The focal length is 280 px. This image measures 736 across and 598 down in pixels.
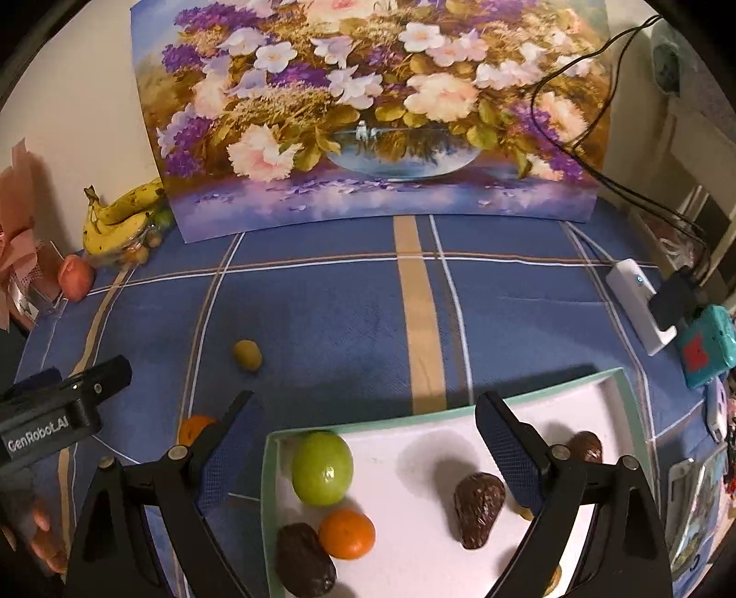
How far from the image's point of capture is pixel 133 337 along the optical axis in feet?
0.812

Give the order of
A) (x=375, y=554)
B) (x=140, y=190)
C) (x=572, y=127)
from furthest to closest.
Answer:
(x=140, y=190) → (x=572, y=127) → (x=375, y=554)

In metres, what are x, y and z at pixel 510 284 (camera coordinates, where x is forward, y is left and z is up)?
(0.249, -0.140, 0.031)

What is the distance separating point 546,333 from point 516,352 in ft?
0.135

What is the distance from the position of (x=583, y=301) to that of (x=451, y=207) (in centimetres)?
18.6

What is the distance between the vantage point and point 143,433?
0.189 metres

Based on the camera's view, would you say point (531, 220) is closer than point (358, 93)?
No

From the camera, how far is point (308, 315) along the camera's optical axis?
24.5cm

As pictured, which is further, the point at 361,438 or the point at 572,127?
the point at 572,127

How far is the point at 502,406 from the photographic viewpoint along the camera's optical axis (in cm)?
8.8

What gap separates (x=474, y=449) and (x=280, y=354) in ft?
0.553

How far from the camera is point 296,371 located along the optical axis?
0.217m

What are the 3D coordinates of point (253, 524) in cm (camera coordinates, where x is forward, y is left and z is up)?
(15.3, 8.3, -15.3)

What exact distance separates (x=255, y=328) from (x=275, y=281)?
5.5 centimetres

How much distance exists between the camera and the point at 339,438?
0.159 m

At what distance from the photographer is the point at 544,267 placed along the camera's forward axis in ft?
0.854

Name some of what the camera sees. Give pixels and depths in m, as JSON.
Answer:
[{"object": "white tray", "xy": [414, 428], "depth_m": 0.183}]

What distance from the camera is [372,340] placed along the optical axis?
226 millimetres
